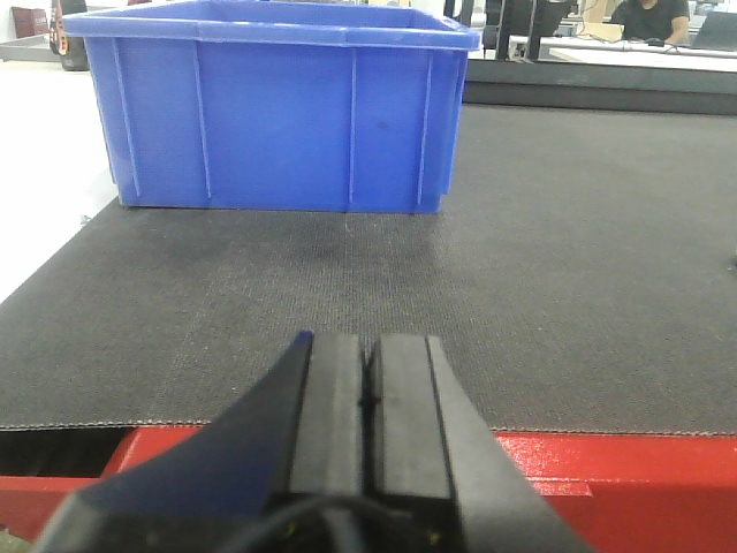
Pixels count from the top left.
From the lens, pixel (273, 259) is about 0.458 m away.
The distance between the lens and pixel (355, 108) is 0.506 m.
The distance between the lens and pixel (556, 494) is 0.255 m.
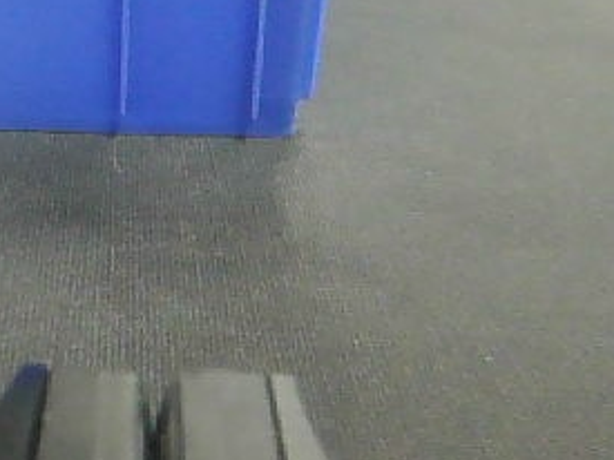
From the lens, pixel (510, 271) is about 0.460 m away.
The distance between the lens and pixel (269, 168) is 0.528 m.
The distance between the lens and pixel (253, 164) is 0.532 m.
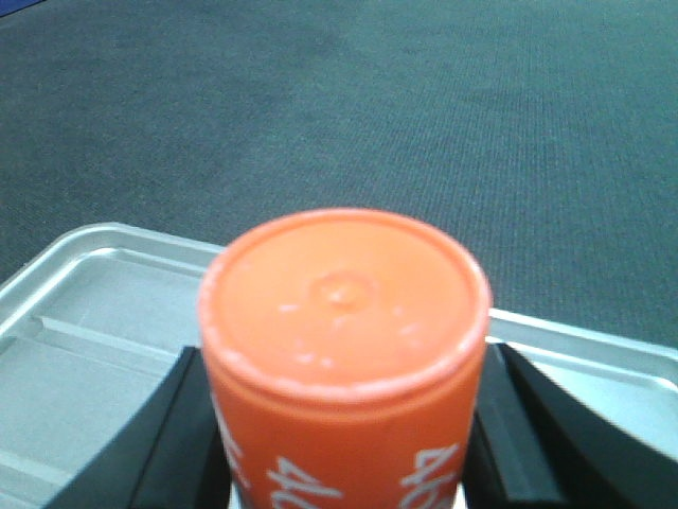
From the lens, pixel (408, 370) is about 0.069 m away.
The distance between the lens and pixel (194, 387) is 0.095 m.
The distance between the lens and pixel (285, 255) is 0.087 m.
